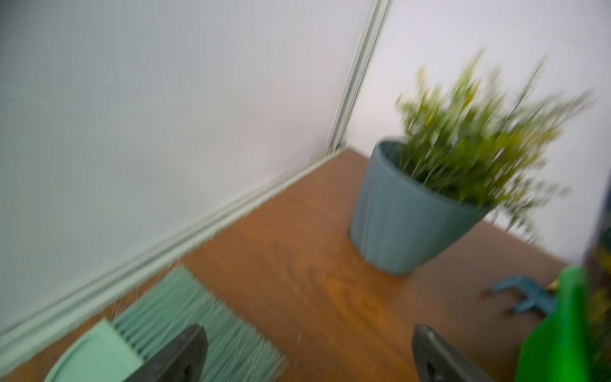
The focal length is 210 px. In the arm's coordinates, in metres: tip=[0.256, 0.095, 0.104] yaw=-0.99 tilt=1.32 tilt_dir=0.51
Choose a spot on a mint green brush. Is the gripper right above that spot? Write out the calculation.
Mint green brush: at (198, 317)
Going straight down, the gripper lands: below the image
Error right in the image ≈ -0.063 m
Error up in the image ≈ 0.037 m
Image right, in the arm's axes = (cos(yaw), sin(yaw)) = (cos(-0.99), sin(-0.99)) = (0.549, -0.836)
Image up, in the arm's axes = (-sin(yaw), cos(yaw)) = (0.836, 0.549)
Move = error right · image right + error up · image up = -0.063 · (0.549, -0.836) + 0.037 · (0.836, 0.549) = (-0.004, 0.073) m
Target = tip + move = (0.256, 0.095) + (-0.004, 0.073) = (0.252, 0.168) m
Length of the move = √((-0.004)² + 0.073²) = 0.073 m
Lined up (within 0.02 m)? 0.073 ≥ 0.02, so no
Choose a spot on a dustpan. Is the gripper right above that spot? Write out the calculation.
Dustpan: at (96, 354)
Going straight down, the gripper lands: below the image
Error right in the image ≈ -0.118 m
Error up in the image ≈ 0.007 m
Image right, in the arm's axes = (cos(yaw), sin(yaw)) = (cos(-0.99), sin(-0.99)) = (0.549, -0.836)
Image up, in the arm's axes = (-sin(yaw), cos(yaw)) = (0.836, 0.549)
Move = error right · image right + error up · image up = -0.118 · (0.549, -0.836) + 0.007 · (0.836, 0.549) = (-0.059, 0.102) m
Target = tip + move = (0.256, 0.095) + (-0.059, 0.102) = (0.197, 0.197) m
Length of the move = √((-0.059)² + 0.102²) = 0.118 m
Lined up (within 0.02 m)? 0.118 ≥ 0.02, so no
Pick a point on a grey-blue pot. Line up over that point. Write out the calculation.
Grey-blue pot: at (396, 224)
Going straight down, the gripper lands: below the image
Error right in the image ≈ 0.110 m
Error up in the image ≈ 0.116 m
Image right, in the arm's axes = (cos(yaw), sin(yaw)) = (cos(-0.99), sin(-0.99)) = (0.549, -0.836)
Image up, in the arm's axes = (-sin(yaw), cos(yaw)) = (0.836, 0.549)
Move = error right · image right + error up · image up = 0.110 · (0.549, -0.836) + 0.116 · (0.836, 0.549) = (0.157, -0.028) m
Target = tip + move = (0.256, 0.095) + (0.157, -0.028) = (0.413, 0.067) m
Length of the move = √(0.157² + (-0.028)²) = 0.159 m
Lined up to begin with (within 0.02 m)? 0.159 ≥ 0.02, so no
